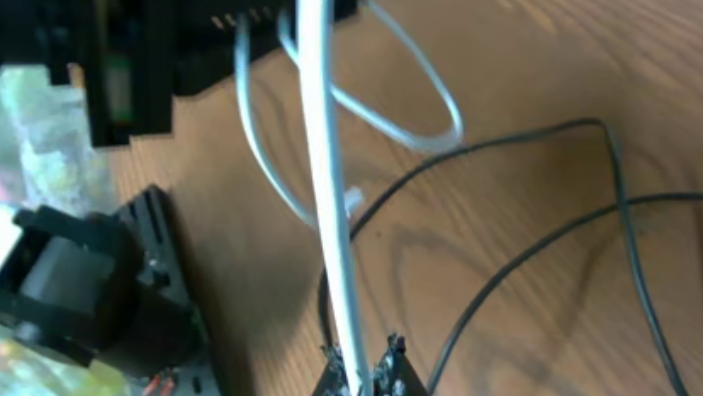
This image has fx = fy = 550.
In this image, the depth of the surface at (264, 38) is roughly 19 cm.
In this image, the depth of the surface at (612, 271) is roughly 34 cm.
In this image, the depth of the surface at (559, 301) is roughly 35 cm.
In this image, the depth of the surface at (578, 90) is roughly 43 cm.
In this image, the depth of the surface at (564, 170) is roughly 40 cm.
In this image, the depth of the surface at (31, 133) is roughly 87 cm.
